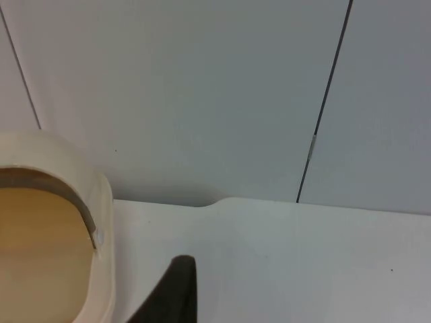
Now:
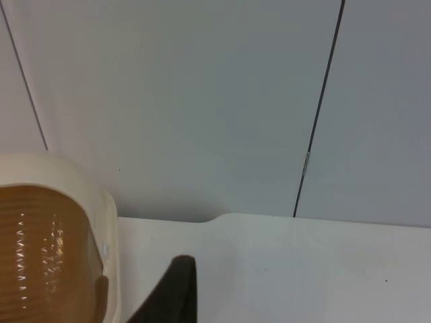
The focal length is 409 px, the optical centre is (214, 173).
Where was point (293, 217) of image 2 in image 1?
[296, 202]
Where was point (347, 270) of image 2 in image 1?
[350, 259]
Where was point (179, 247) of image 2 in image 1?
[177, 233]
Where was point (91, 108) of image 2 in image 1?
[86, 85]
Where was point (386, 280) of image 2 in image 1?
[389, 270]
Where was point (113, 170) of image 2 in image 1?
[109, 151]
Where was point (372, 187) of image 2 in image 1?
[378, 173]
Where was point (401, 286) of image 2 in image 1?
[405, 275]
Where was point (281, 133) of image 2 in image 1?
[286, 115]
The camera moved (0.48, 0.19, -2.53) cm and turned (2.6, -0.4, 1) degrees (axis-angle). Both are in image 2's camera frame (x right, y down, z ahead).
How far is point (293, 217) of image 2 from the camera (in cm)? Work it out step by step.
In image 1: (296, 202)
Lens distortion: small
Corrected for the turn = (296, 202) rotated by (-2.6, 0.4, -1) degrees = (300, 219)
Parallax in x = 300 - 293 = 7 px, too small to triangulate
Depth by eye ≈ 70.8 cm
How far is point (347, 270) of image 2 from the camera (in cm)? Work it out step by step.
In image 1: (350, 259)
Lens distortion: small
Corrected for the turn = (350, 259) rotated by (-2.6, 0.4, -1) degrees = (356, 276)
Parallax in x = 356 - 347 = 9 px, too small to triangulate
Depth by eye ≈ 62.7 cm
